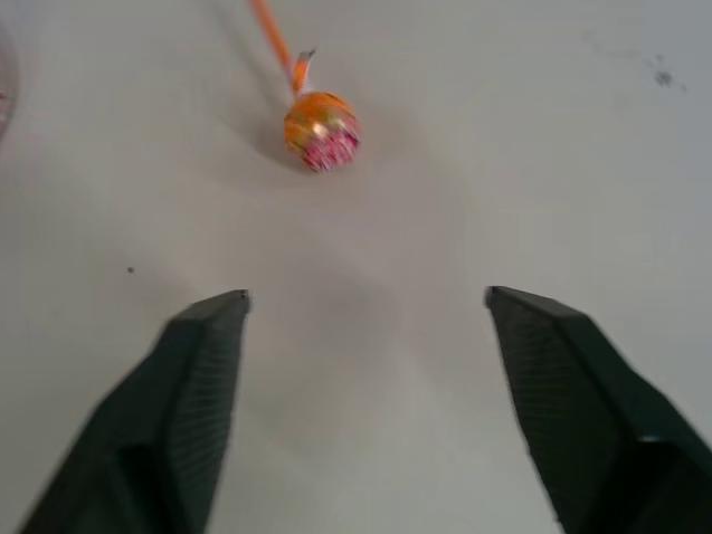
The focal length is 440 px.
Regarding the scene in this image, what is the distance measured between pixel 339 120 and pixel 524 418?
0.383 ft

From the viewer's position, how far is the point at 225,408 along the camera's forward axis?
0.262ft

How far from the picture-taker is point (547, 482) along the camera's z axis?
0.240 feet

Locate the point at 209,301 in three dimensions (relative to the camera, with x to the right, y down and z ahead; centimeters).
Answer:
(-3.0, 0.7, 9.1)

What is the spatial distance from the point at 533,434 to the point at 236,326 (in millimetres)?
60

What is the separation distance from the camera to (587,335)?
0.072 meters

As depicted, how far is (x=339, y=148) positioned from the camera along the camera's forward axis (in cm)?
15.8

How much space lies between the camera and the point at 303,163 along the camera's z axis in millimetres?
161

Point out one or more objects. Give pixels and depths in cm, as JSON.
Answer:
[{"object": "orange lollipop", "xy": [321, 131], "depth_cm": 15.7}]

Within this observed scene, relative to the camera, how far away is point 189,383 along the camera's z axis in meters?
0.064

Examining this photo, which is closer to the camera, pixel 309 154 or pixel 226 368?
pixel 226 368

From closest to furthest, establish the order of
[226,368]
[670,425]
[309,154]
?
1. [670,425]
2. [226,368]
3. [309,154]

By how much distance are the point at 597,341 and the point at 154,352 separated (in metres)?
0.070

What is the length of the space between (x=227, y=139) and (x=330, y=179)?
0.044m

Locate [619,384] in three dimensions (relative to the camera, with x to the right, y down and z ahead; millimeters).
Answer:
(37, 17, 63)

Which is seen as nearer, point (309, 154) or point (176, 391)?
point (176, 391)

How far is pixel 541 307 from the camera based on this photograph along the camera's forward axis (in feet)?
0.266

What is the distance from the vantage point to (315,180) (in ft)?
0.519
